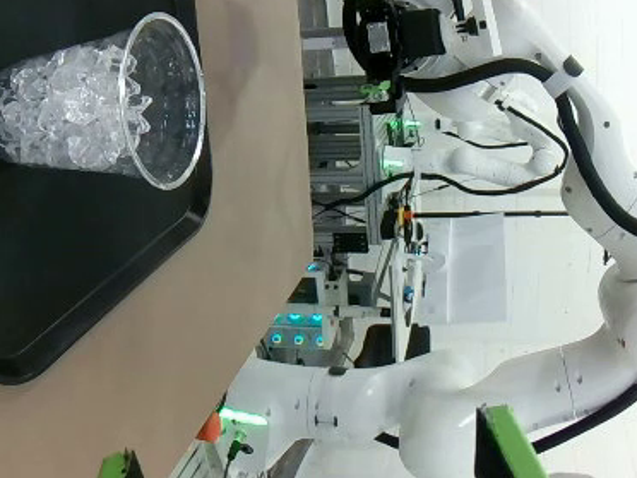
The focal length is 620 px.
The spot at (281, 348) vs the spot at (350, 131), which is nearer the lens? -> The spot at (350, 131).
Of the spot at (71, 107) and the spot at (408, 47), is the latter farther from the camera? -> Yep.
Which sits in front relative to the camera, the spot at (204, 180) or the spot at (163, 33)? -> The spot at (163, 33).
How far is the spot at (95, 242) from me, looking through this camera? (in inches) -> 17.0 inches.
Between the spot at (281, 348) and the spot at (204, 180), what's the distance? (in inches) -> 102.1 inches.
How far off is the spot at (95, 242) from the spot at (163, 33)? (in inches) -> 7.1 inches.
Tell me the distance between the spot at (408, 47) and the spot at (71, 107). (in inches) -> 16.7 inches.
